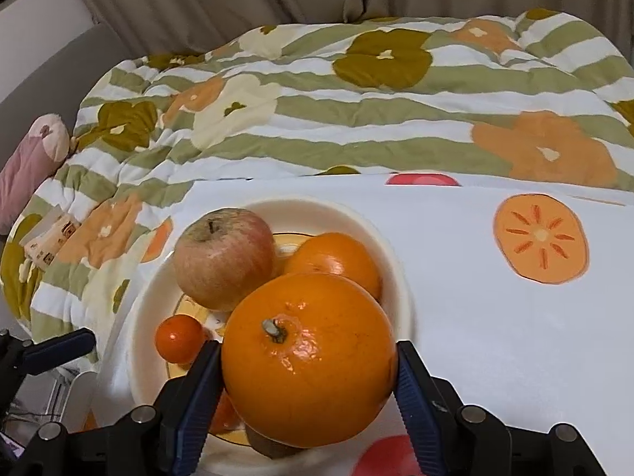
If something were placed exactly halfway between the pink plush and the orange at (308,348), would it appear to the left of the pink plush?
Answer: No
With a horizontal ruler's zero at the left edge of the photo, which has the larger reading, the pink plush or the orange at (308,348)?
Answer: The orange
Sorting items by how far they are from the camera, closest first, does the pink plush come after the orange at (308,348)?
Answer: Yes
Suppose a laser rangefinder on the camera measures both. Which reflection returns later, the pink plush or the orange at (308,348)?
Answer: The pink plush
